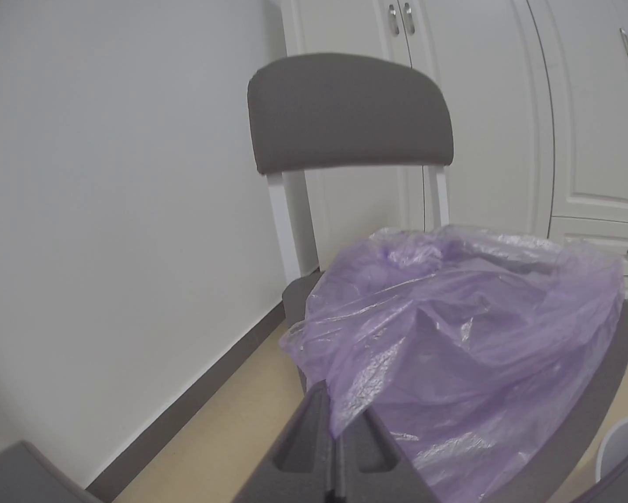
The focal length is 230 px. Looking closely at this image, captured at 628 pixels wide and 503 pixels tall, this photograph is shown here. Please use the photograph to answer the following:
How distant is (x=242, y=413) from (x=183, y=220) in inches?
23.13

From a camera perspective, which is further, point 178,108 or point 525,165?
point 178,108

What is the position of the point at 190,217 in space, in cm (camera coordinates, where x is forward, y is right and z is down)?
(62.7, -36.4, -10.3)

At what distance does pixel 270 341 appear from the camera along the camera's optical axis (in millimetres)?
887

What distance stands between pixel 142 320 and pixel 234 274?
342 millimetres

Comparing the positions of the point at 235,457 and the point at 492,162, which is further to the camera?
the point at 492,162

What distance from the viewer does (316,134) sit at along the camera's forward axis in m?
0.33

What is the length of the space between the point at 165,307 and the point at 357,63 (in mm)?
709

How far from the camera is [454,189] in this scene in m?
0.58

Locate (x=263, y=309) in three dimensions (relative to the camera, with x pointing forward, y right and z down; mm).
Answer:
(906, -209, 237)

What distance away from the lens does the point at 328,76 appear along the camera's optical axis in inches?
12.50

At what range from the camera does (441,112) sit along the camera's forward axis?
1.234 feet

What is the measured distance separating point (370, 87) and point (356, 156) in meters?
0.13

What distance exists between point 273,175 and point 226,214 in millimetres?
460

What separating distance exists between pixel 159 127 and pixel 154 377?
2.193 ft

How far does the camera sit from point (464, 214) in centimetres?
59.3

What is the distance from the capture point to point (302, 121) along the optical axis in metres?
0.32

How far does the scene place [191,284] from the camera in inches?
24.75

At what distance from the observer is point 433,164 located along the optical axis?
41.0cm

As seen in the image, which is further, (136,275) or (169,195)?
(169,195)

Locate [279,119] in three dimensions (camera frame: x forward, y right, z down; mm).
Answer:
(310, -53, -193)
